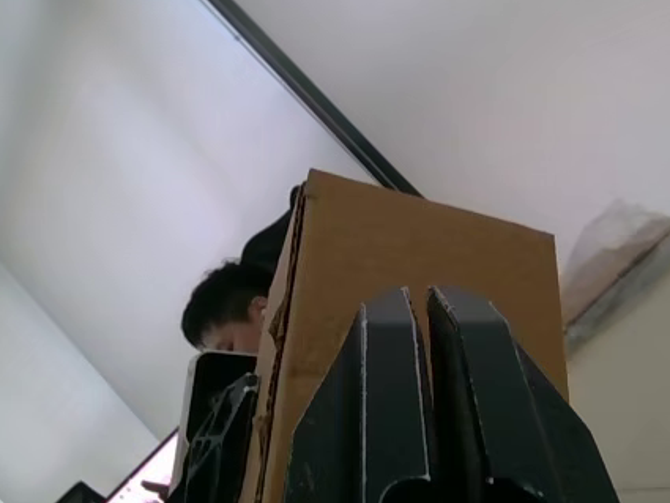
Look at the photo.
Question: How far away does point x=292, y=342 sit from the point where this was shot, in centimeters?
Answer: about 11.4 centimeters

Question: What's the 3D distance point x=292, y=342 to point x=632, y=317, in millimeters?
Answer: about 532 millimeters

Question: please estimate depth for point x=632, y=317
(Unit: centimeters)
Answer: about 55.9 centimeters

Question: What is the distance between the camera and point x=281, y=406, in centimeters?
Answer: about 11.0 centimeters

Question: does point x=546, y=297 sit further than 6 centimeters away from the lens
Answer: yep

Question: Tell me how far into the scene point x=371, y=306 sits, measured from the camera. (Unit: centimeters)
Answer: about 8.3 centimeters

